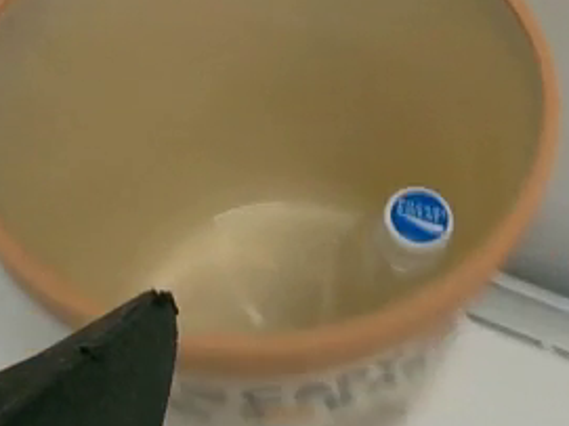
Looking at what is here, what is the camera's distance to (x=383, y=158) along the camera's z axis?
47.4 cm

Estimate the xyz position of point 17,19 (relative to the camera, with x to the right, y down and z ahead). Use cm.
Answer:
(-11.1, -8.2, 36.8)

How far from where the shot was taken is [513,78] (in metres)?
0.346

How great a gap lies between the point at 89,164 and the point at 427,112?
0.175m

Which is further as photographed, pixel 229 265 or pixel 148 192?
pixel 229 265

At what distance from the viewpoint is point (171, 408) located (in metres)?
0.371

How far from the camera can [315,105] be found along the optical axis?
1.582 ft

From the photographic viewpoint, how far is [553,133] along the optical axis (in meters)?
0.311

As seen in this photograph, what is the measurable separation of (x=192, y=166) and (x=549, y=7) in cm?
22.9

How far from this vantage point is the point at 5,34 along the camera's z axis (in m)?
0.363

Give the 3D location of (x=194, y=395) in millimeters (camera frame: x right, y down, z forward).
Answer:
(-34, 72, 339)

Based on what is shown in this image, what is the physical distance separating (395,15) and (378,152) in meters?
0.090

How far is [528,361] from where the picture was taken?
52.6 centimetres

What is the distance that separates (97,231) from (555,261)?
0.300 metres

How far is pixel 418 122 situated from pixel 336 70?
2.33 inches

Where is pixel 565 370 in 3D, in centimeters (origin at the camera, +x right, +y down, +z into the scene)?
(18.4, 10.3, 52.1)

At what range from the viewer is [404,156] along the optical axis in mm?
457

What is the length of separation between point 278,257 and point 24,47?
22.2cm

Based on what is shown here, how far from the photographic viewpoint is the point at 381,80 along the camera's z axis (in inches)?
17.47
